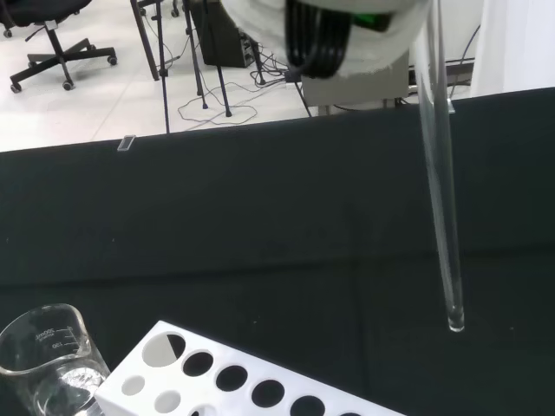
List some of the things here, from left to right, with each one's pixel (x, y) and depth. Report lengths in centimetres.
1. glass beaker: [49, 357]; 44.7 cm
2. black computer tower: [234, 48]; 309.6 cm
3. gray metal box: [391, 82]; 229.4 cm

